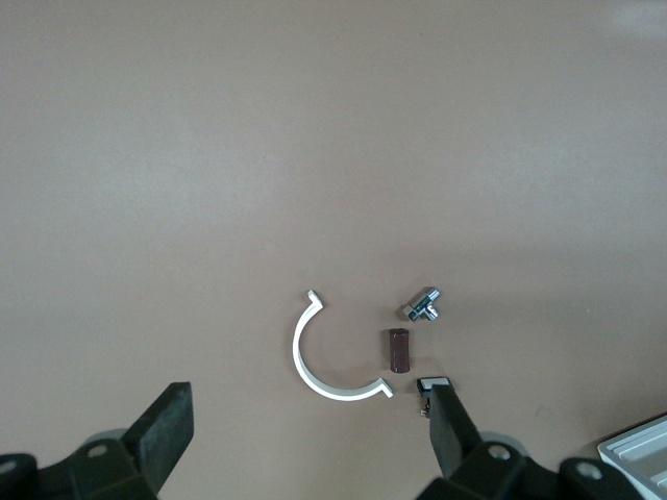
viewer distance to point 493,44 (millimetres) = 576
point 325,243 → point 623,284 length (millimetres) = 468
point 18,364 depth estimate (millimetres) = 601
point 149,393 observed depth (millimetres) = 613
camera-to-point 520,19 distance (millimetres) = 574
sensor-to-point 325,243 distance (millimetres) = 599
depth reading for point 271,383 (millimetres) = 619
